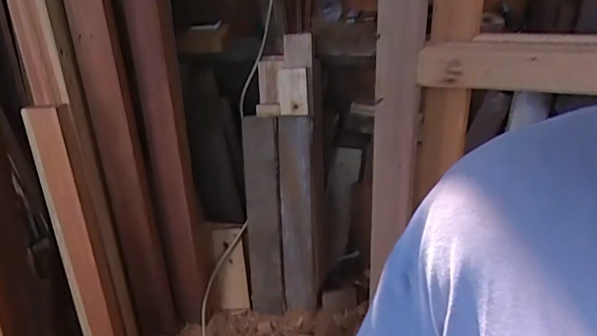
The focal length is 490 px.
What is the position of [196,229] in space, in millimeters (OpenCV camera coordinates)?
(-331, 200, 1598)

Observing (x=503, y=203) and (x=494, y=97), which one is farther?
(x=494, y=97)

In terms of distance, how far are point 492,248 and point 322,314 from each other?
4.388 feet

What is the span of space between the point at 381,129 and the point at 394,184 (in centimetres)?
19.3

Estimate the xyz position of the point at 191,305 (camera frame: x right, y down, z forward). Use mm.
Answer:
(-367, 474, 1687)

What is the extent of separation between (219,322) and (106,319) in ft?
1.15

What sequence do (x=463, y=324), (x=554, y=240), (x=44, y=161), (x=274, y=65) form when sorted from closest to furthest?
(x=554, y=240), (x=463, y=324), (x=44, y=161), (x=274, y=65)

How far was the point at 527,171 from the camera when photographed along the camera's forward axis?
0.755 feet

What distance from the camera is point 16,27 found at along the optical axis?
1.28m

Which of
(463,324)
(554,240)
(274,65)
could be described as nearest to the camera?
(554,240)

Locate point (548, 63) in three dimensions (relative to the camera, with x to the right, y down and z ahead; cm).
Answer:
(51.4, -21.4, 100.9)

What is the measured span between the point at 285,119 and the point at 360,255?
0.63 meters

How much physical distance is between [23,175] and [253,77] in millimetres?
863

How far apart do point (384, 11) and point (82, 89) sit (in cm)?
87.0

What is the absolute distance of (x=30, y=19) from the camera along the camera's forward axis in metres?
1.23

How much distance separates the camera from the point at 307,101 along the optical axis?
1.52m

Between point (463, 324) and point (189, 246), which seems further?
point (189, 246)

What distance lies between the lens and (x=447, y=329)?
25.9cm

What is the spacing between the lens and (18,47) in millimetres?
1313

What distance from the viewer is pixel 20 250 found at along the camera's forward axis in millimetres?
1590

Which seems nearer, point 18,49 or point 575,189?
point 575,189

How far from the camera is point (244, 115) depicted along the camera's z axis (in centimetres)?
145.8

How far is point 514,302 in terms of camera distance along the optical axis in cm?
22.3
